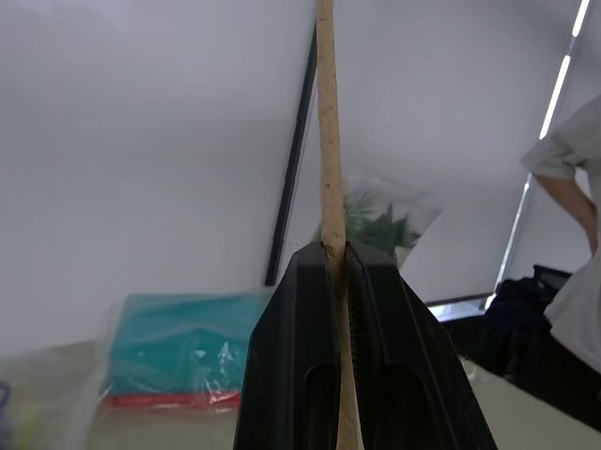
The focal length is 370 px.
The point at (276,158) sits 85 centimeters from the camera.
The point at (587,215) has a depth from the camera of 88 centimeters.
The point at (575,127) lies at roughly 88 centimeters from the camera.
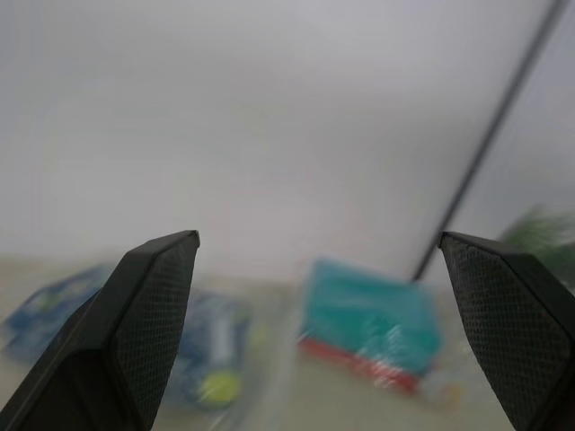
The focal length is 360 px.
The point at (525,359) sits 7 centimeters from the camera.
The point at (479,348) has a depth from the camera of 8 centimeters.
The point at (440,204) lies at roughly 77 centimeters from the camera.
